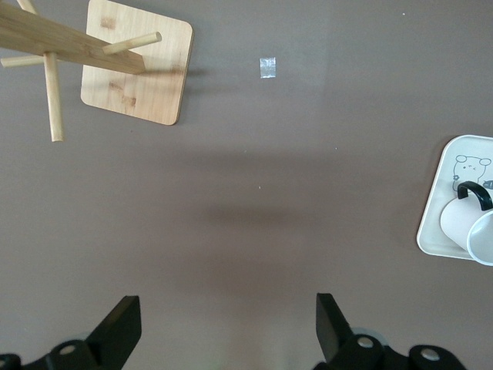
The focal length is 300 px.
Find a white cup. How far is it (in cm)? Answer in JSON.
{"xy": [466, 220], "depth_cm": 46.8}
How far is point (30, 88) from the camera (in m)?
0.499
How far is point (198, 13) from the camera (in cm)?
46.0
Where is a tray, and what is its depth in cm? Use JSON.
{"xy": [466, 159], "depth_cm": 50.4}
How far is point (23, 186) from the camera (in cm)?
54.6
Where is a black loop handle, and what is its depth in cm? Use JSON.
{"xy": [481, 193], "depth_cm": 45.1}
